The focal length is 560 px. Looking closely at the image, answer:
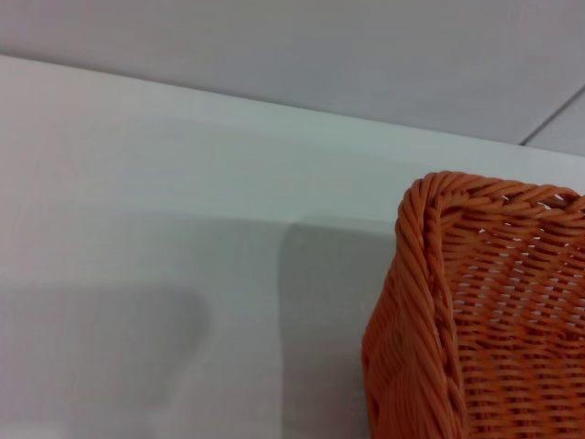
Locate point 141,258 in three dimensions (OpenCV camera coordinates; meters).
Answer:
(-0.071, 0.019, 0.265)

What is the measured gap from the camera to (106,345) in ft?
0.779

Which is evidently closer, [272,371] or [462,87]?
[272,371]

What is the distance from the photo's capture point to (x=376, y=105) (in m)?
0.365

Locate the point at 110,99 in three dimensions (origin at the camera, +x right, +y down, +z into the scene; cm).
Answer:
(-9.9, -6.6, 30.8)

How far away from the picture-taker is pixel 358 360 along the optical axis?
10.93 inches

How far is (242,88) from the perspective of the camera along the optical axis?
33.7cm

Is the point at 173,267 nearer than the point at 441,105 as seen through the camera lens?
Yes

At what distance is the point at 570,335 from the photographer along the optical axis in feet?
1.029

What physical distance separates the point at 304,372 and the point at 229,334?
40 mm

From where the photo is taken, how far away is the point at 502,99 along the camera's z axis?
0.377 metres

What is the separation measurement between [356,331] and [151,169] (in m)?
0.135

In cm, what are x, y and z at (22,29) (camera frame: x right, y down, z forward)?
(-13.7, -9.7, 28.7)

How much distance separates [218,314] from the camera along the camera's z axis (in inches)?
10.36

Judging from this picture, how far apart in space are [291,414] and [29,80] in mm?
215

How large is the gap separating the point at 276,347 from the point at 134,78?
17.2 cm

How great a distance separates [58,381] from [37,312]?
0.102 feet

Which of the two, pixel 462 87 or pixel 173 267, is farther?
pixel 462 87

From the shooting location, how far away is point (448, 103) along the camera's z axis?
374mm

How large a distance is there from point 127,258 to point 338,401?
11.8 centimetres

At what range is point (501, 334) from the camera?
0.304 m
